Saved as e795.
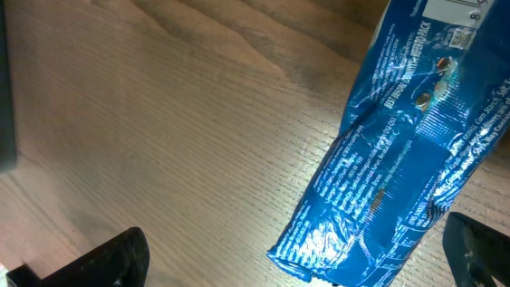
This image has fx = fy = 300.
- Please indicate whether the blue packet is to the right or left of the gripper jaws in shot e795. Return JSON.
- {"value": "right"}
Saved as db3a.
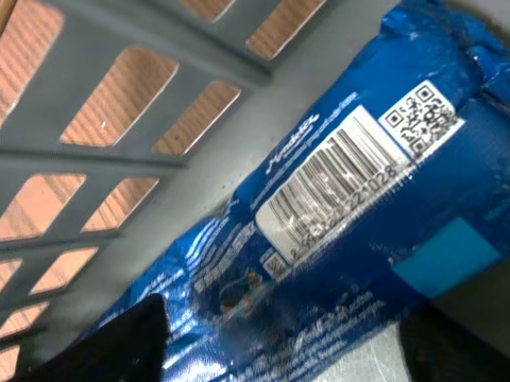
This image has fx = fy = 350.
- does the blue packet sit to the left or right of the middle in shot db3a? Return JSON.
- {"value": "right"}
